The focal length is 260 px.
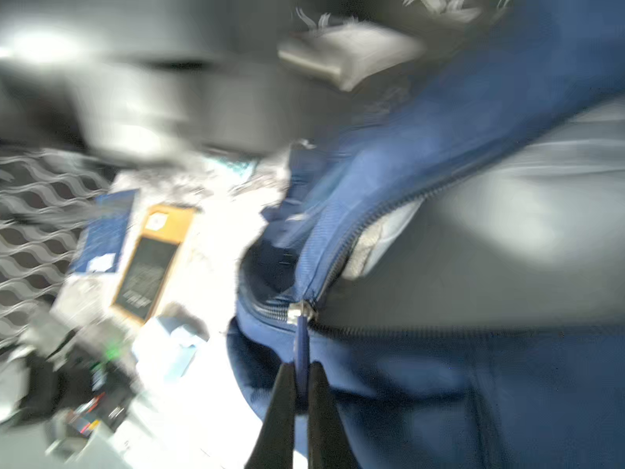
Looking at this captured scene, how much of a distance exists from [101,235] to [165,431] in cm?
41.3

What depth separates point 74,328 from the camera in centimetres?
52.2

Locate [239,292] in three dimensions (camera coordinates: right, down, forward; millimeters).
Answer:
(-43, 31, 153)

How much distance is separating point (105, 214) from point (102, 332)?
0.251 m

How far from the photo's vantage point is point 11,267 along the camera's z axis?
0.551 meters

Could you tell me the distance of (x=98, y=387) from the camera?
17.00 inches

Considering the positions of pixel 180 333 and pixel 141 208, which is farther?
pixel 141 208

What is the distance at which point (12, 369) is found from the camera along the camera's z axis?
356 millimetres

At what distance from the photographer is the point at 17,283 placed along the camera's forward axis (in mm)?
565

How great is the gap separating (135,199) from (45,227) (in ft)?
0.773

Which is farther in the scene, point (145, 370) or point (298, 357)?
point (145, 370)

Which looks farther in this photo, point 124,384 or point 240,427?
point 124,384

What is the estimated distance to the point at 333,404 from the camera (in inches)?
2.92

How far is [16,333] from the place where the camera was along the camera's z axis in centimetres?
57.5

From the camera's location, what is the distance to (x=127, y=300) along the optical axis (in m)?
0.495

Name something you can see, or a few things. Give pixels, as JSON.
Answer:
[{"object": "backpack", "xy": [425, 406]}]

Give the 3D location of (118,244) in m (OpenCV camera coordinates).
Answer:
(-0.415, 0.019, 0.547)

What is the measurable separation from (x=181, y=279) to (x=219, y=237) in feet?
0.325
